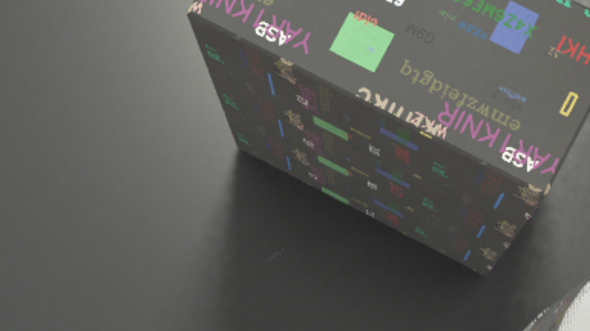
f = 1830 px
1. Can you tell how far the box at pixel (396, 63) is from the camera? (Unit: centimeters) Digits only.
40.2
2. In this image, which is closer: the spot at (386, 207) or the spot at (308, 29)?
spot at (308, 29)
3. How far are the box at pixel (396, 63) and the spot at (386, 207) from each other? (Unit: centimeters) Digits only.
14.2
4. The spot at (195, 60): how much farther than the spot at (478, 210)? (Unit: centimeters) Digits only.
12.9
5. Compute the depth of the spot at (363, 134) in camera coordinates. (Unit: centimeters) Digits only.
43.8
